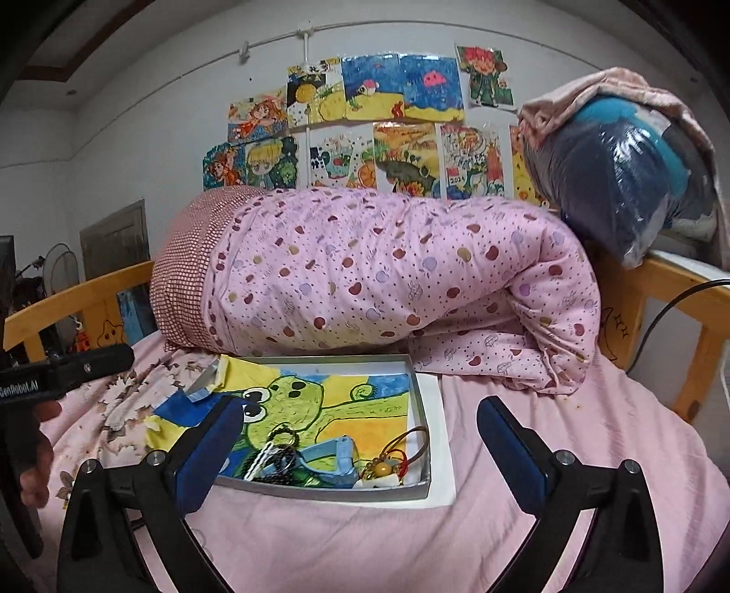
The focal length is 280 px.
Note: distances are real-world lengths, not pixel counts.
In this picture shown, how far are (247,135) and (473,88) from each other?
101.7 cm

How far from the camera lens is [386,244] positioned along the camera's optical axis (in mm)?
412

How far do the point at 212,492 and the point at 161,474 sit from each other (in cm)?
26.3

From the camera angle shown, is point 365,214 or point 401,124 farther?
point 401,124

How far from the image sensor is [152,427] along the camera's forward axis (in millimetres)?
274

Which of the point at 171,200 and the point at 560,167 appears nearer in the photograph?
the point at 560,167

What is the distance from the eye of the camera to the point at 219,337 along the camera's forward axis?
48.4 cm

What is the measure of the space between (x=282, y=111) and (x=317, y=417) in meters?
1.21

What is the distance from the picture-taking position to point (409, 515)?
0.717 ft

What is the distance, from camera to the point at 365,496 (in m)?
0.23

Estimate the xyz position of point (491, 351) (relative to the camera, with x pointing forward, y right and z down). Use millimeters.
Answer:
(401, 205, 53)

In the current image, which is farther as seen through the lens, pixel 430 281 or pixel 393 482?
pixel 430 281

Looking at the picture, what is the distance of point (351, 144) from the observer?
986mm

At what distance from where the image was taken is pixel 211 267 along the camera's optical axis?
492 millimetres

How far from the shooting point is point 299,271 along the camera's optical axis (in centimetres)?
43.5

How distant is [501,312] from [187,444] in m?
0.46

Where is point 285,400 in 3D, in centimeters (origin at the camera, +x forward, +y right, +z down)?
(40.9, -11.5, 12.8)

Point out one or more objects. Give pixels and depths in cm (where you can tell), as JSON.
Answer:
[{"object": "cord", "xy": [387, 465]}, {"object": "rolled pink dotted quilt", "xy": [387, 273], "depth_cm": 38.1}, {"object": "wooden bed rail", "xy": [660, 280]}, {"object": "shallow metal tray", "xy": [424, 449], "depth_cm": 26.6}, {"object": "blue watch", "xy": [340, 456], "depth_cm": 25.5}]
